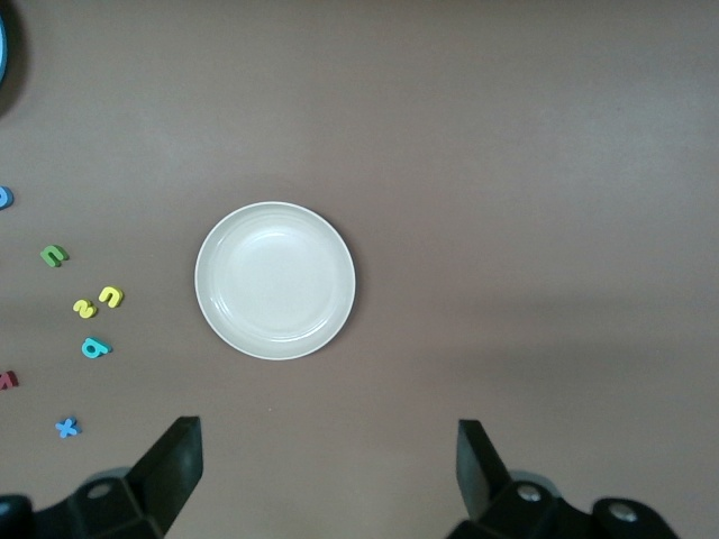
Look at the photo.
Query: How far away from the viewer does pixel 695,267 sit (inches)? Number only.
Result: 21.7
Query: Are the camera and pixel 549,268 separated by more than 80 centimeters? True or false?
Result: false
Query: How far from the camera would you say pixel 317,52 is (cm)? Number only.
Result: 51.8
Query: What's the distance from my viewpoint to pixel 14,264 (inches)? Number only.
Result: 22.1
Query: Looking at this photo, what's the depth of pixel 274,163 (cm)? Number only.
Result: 53.8
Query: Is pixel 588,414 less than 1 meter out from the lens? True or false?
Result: true
